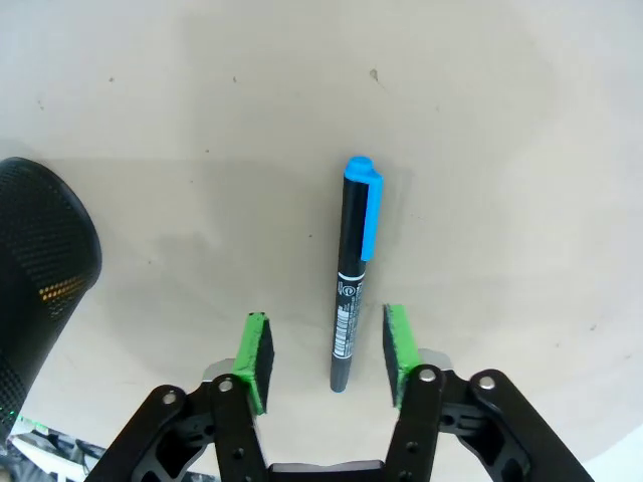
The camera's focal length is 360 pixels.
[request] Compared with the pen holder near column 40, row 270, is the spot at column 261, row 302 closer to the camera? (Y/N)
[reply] N
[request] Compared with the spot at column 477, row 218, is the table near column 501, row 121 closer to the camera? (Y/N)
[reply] Y
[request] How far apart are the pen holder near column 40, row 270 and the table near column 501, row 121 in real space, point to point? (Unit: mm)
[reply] 173 mm
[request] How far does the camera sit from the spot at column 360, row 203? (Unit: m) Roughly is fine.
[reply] 0.12 m
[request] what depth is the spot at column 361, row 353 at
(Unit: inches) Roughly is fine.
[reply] 7 in
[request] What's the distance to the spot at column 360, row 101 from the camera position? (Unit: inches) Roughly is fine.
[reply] 4 in
